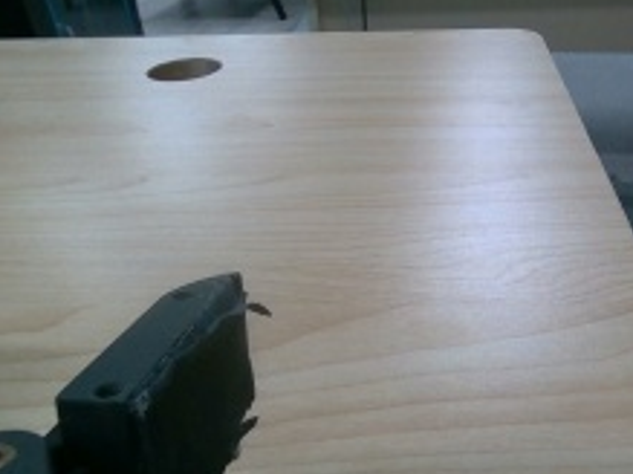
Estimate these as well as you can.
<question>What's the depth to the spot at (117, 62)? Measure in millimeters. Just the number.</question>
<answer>483</answer>
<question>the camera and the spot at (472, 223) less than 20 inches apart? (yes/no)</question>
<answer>Yes</answer>
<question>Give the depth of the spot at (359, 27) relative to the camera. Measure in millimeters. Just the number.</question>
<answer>1526</answer>
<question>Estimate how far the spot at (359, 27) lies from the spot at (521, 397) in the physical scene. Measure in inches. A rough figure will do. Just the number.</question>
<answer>58</answer>
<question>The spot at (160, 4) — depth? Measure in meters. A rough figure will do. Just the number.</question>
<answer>3.62</answer>
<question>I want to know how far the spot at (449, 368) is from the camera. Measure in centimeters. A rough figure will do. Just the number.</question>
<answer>18</answer>
